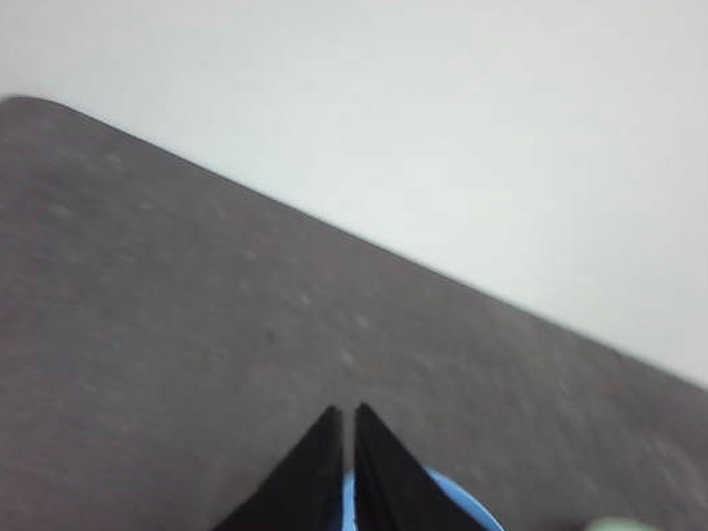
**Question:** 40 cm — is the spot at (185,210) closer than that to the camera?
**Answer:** Nope.

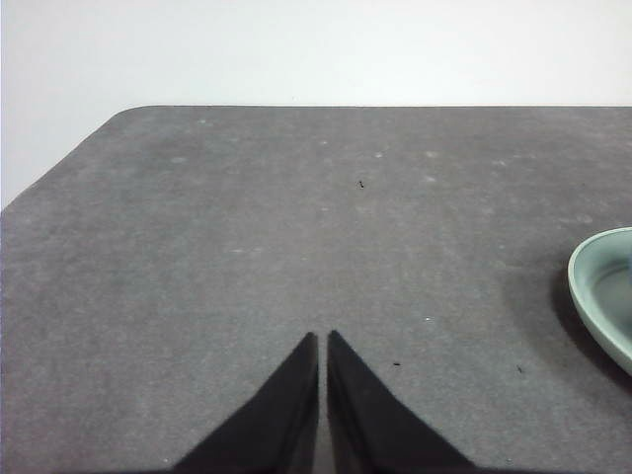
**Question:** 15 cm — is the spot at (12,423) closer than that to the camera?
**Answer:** Nope.

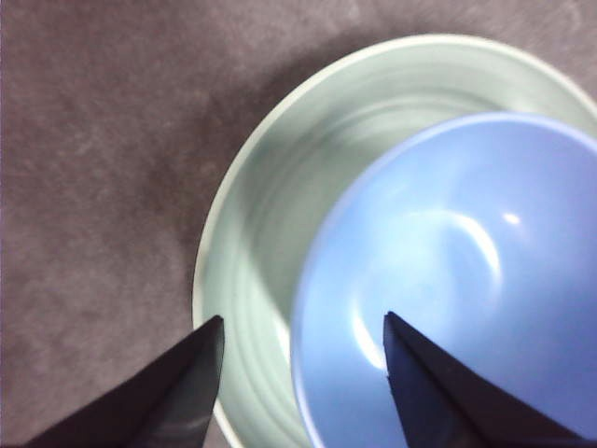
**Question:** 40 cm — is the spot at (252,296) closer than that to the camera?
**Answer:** Yep.

